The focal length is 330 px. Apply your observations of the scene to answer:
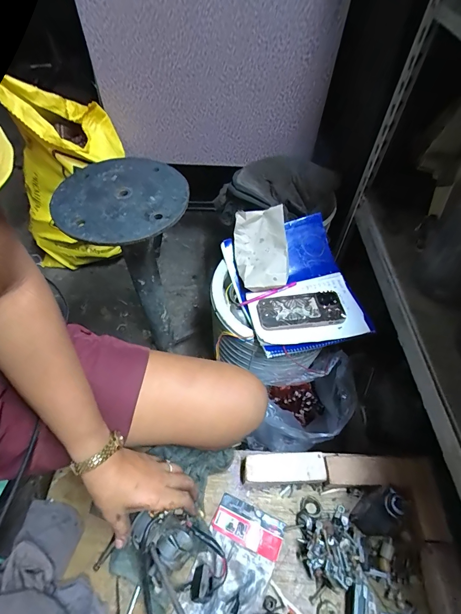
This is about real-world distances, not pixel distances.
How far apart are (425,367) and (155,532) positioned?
469 mm

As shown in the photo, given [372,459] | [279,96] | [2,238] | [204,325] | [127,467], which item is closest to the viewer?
[2,238]

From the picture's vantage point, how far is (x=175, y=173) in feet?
1.831

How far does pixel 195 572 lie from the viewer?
43.6 centimetres

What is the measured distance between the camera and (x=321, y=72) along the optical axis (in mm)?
732

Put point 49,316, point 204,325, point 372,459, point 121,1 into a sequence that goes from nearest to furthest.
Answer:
point 49,316 < point 372,459 < point 121,1 < point 204,325

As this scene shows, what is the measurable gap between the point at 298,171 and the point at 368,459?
0.725 m

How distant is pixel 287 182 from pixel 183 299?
1.690 ft

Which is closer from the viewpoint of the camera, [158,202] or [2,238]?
[2,238]

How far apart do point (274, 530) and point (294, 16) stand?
925 mm

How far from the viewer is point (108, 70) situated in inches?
30.02

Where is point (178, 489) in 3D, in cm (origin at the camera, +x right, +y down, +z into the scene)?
(-6.7, 23.2, 41.4)

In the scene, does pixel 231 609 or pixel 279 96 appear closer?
pixel 231 609

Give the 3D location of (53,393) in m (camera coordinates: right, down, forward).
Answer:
(-0.185, 0.091, 0.340)

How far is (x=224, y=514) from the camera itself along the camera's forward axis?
484 mm

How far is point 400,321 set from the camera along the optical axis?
0.601 metres

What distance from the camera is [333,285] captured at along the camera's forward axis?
0.693 m

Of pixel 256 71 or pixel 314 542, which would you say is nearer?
pixel 314 542

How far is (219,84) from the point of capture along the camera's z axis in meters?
0.780

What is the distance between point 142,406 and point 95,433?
6.6 cm

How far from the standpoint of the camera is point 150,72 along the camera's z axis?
765 mm

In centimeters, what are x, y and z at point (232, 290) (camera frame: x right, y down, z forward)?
(0.5, -3.5, 71.9)

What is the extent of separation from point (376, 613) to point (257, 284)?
532mm
